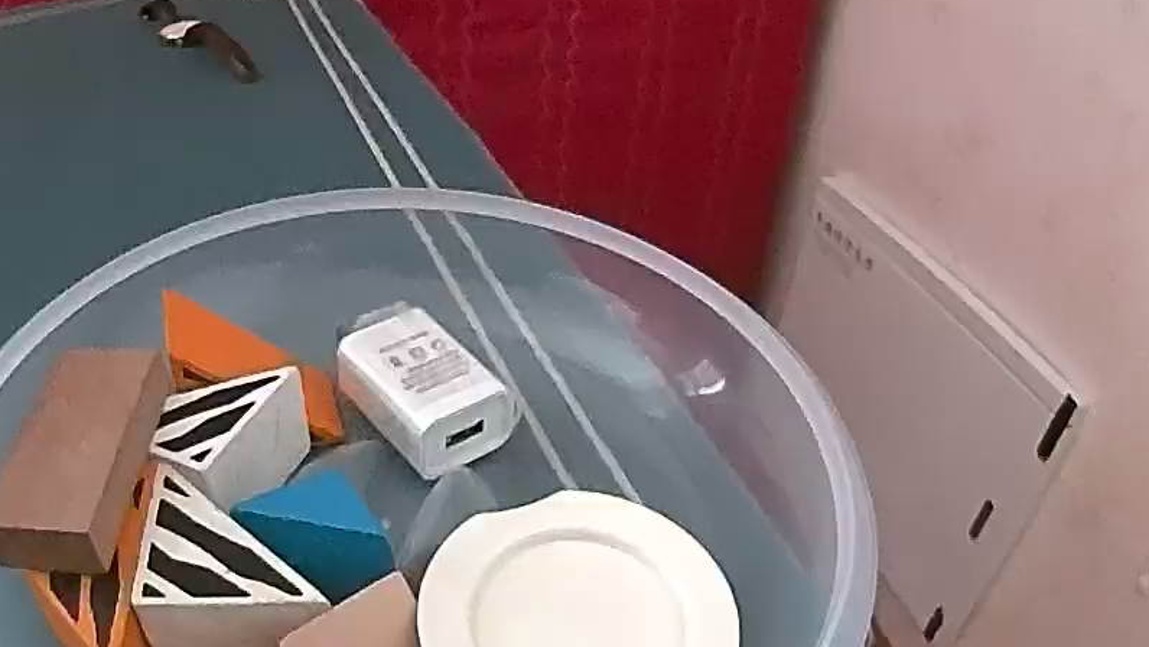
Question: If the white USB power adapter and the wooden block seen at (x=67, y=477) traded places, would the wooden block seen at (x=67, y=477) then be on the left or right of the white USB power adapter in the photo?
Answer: Right.

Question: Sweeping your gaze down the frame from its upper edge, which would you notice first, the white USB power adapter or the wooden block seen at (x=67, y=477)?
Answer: The white USB power adapter.

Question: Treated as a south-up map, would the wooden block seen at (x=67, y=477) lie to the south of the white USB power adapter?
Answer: No.

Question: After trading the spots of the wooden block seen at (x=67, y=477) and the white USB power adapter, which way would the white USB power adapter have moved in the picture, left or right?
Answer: Left.

